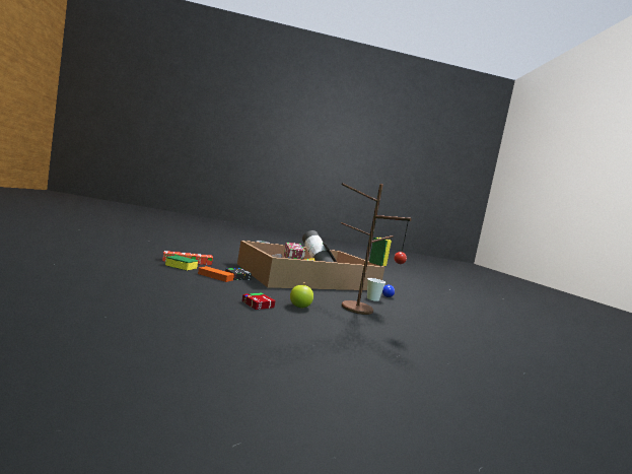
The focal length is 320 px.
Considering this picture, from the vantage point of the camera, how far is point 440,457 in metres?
0.476

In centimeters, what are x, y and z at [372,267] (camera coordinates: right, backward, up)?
(27.0, -152.0, -15.0)

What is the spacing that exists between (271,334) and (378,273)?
846 millimetres

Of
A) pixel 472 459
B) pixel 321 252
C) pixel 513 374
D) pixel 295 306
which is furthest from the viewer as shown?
pixel 321 252

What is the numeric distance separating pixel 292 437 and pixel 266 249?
122.8 cm

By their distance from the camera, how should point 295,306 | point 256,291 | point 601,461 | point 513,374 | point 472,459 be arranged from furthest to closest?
point 256,291
point 295,306
point 513,374
point 601,461
point 472,459

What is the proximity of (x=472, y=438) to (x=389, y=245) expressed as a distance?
75.7cm

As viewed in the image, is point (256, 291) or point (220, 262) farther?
point (220, 262)

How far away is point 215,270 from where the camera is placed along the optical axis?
1.270 meters

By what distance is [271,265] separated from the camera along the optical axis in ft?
4.095

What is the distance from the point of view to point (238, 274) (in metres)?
1.284

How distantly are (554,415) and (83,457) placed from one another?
0.826 m

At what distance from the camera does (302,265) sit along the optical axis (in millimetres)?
1321

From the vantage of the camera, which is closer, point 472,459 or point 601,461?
point 472,459

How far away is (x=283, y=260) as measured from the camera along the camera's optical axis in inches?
50.06

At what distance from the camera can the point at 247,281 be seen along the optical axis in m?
1.289

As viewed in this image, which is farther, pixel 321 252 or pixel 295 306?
pixel 321 252

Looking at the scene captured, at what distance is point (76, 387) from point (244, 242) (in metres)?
1.079

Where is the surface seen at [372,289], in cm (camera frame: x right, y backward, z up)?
(23.8, -134.2, -22.6)

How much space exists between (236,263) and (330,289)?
512 mm

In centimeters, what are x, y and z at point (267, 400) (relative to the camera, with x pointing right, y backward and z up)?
(-8.3, -53.9, -27.8)

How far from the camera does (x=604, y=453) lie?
559 mm

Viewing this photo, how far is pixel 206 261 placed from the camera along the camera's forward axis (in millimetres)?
1452
